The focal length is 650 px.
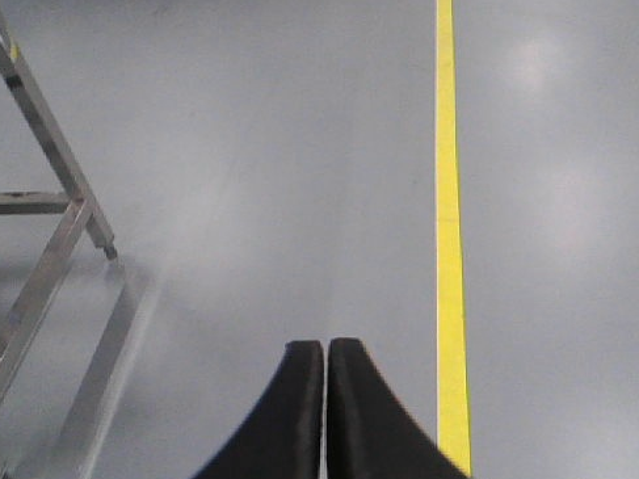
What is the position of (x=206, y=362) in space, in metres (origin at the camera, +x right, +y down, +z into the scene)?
(-0.232, 0.255, 1.348)

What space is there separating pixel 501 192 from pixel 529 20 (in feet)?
2.761

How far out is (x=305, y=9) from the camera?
2362mm

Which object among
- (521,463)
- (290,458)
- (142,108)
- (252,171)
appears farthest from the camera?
(142,108)

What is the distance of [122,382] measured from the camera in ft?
4.403

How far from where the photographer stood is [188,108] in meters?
2.008

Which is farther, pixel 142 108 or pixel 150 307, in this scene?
pixel 142 108

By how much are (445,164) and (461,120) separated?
0.196 metres

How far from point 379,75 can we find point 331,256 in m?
0.760

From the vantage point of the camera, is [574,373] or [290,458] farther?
[574,373]

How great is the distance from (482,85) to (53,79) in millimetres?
1433

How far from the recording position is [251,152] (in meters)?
1.819

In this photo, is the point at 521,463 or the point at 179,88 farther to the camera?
the point at 179,88

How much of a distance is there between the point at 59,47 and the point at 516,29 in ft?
5.301

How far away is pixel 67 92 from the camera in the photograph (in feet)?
7.106

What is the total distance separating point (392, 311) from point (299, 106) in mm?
820

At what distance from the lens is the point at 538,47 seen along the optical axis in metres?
2.001

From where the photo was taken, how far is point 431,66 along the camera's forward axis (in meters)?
2.005

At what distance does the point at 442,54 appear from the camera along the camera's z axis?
6.703ft

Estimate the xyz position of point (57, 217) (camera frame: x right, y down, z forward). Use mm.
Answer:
(-703, -60, 1752)

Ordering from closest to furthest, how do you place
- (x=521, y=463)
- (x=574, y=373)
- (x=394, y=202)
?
(x=521, y=463) → (x=574, y=373) → (x=394, y=202)

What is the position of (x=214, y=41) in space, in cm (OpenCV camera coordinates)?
(-37.0, -70.0, 228.3)

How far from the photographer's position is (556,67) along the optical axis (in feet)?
6.274
